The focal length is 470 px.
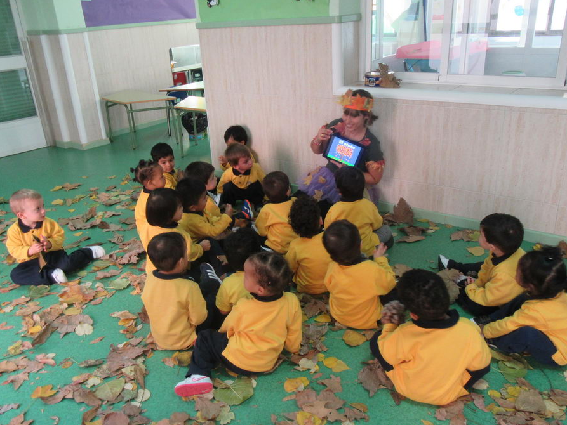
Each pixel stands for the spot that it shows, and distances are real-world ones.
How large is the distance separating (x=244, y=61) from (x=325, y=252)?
264 cm

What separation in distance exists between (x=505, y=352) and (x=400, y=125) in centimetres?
218

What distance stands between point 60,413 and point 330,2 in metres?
3.68

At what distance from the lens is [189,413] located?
2390 millimetres

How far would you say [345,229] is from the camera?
2.66 meters

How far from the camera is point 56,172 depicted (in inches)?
242

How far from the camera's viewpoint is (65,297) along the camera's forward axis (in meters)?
3.41

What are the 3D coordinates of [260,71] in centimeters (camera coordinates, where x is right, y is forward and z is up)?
(-24, 479, 145)

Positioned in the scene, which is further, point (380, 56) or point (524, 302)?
point (380, 56)

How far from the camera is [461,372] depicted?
2.22 meters

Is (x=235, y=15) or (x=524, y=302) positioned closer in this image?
(x=524, y=302)

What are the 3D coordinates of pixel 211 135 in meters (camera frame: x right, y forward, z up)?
(-0.85, 5.50, 0.91)

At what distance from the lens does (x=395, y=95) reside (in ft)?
13.4

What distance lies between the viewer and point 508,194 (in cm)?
380

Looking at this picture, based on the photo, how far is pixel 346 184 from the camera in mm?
3339

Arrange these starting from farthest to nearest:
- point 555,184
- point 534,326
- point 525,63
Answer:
point 525,63
point 555,184
point 534,326

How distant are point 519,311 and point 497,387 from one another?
1.34ft

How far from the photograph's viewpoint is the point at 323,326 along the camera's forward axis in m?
2.94

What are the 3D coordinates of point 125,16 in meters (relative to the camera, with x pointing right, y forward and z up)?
(-2.56, 7.50, 3.18)

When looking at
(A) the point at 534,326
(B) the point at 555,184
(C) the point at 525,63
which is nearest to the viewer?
(A) the point at 534,326

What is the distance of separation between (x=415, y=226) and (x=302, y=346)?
1881 millimetres

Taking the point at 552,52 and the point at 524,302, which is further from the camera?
the point at 552,52

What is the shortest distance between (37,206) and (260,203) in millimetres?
2034
